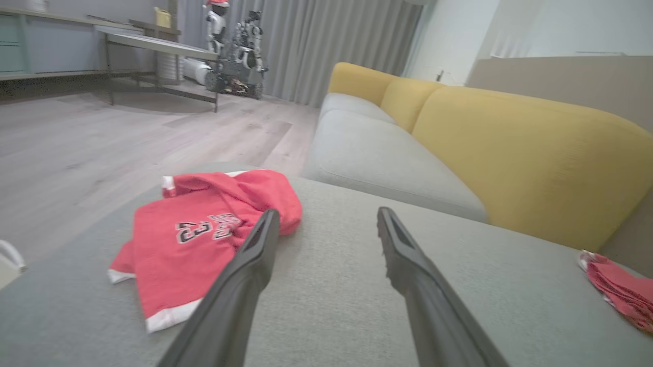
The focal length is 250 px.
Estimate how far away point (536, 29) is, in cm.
153.3
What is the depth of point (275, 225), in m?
0.098
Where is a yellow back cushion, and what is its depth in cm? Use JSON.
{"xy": [552, 158], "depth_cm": 63.0}
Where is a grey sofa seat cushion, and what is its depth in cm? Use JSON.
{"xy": [368, 158], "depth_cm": 77.2}
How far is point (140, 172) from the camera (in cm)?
105.8
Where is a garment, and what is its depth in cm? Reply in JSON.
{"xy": [194, 226], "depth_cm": 25.3}
